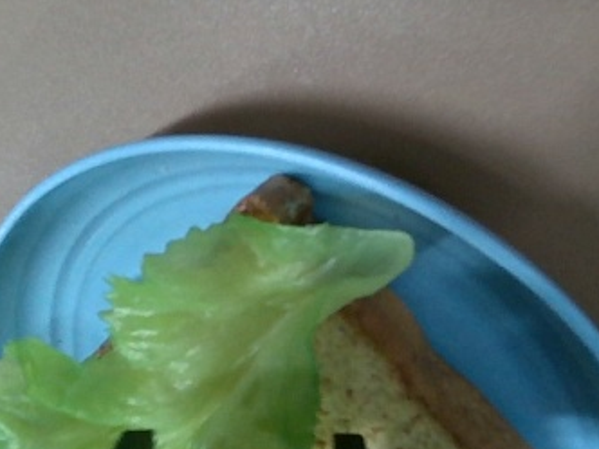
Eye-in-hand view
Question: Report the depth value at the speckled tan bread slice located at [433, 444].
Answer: Close to 16.6 centimeters.

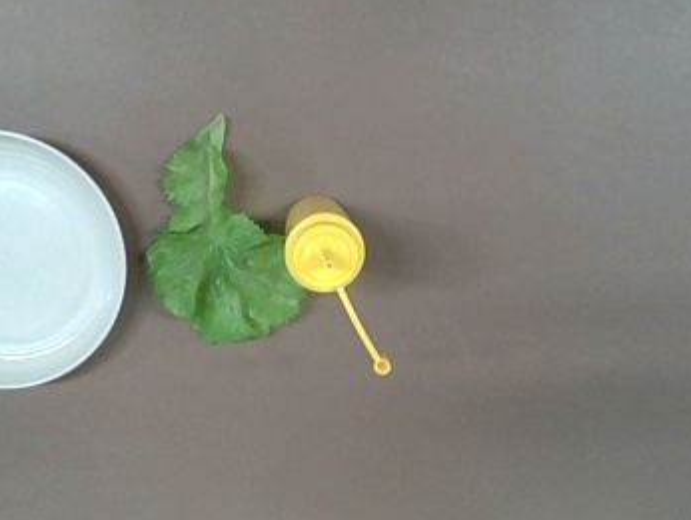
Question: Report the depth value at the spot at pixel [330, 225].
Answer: Close to 45.6 centimeters.

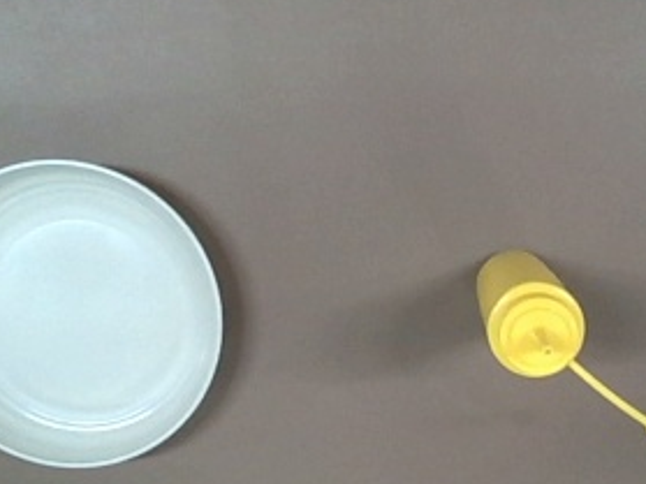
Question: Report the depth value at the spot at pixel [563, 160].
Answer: Close to 54.9 centimeters.

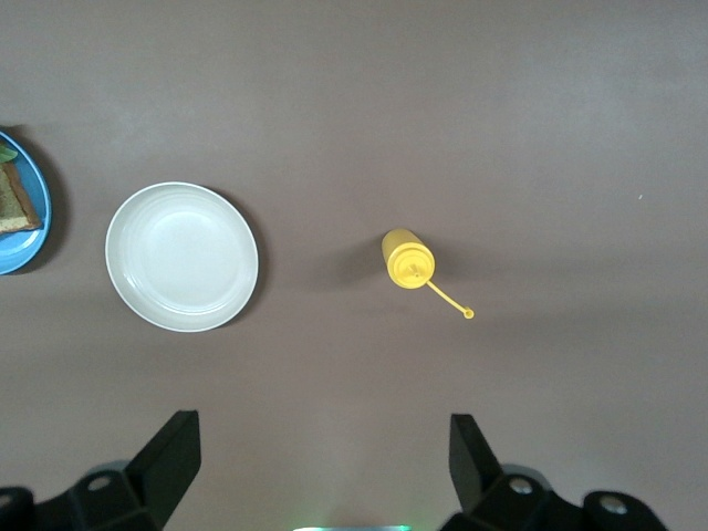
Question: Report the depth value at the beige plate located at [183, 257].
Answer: Close to 56.9 centimeters.

